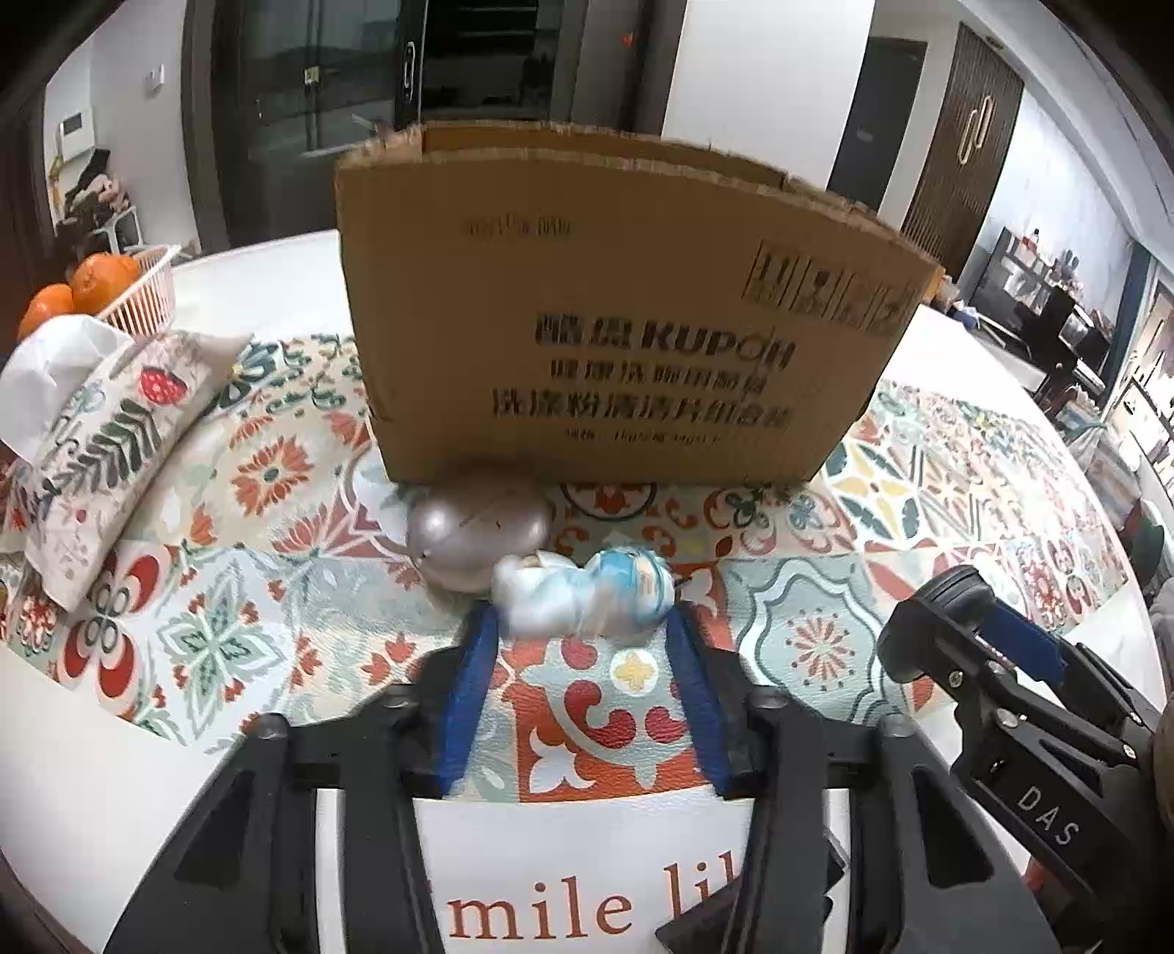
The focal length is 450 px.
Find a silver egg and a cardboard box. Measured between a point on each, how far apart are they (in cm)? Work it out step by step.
Silver egg: at (475, 518), depth: about 17.1 cm
Cardboard box: at (569, 303), depth: about 13.8 cm
Offset in the image plane: about 8.1 cm
Depth offset = 17.1 - 13.8 = 3.3 cm
Distance = sqrt(offset in the image plane^2 + depth offset^2) = sqrt(8.1^2 + 3.3^2) = 8.7 cm
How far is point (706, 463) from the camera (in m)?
0.21
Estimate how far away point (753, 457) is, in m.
0.21
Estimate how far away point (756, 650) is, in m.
0.18
